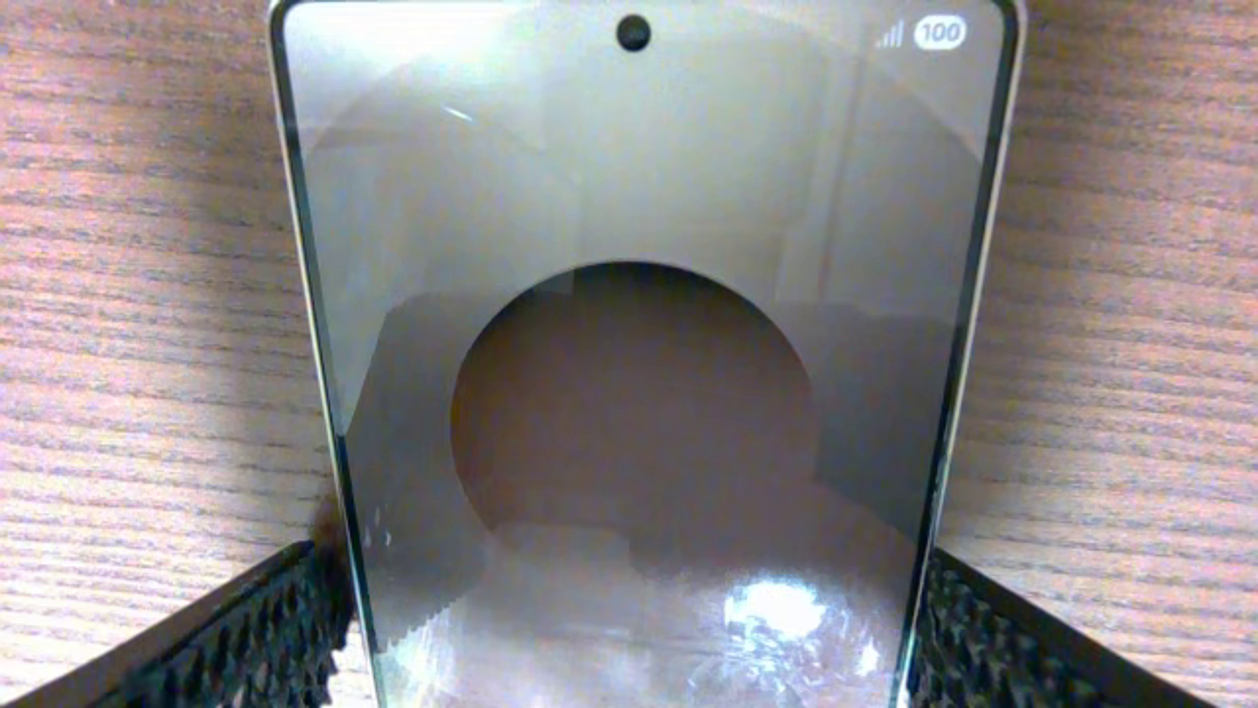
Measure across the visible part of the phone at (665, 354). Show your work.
Physical span ≈ 7.6 cm
Edges: (317, 354), (966, 354)
Span in the image = 966 - 317 = 649 px
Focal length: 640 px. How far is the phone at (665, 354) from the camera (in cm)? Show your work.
Distance from the camera = focal length · physical span / span in the image = 640 · 7.6 / 649 = 7.5 cm
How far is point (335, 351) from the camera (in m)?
0.076
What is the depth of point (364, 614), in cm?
8.9
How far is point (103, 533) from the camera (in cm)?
9.5
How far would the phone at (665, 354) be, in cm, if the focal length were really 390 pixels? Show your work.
Distance from the camera = focal length · physical span / span in the image = 390 · 7.6 / 649 = 4.6 cm
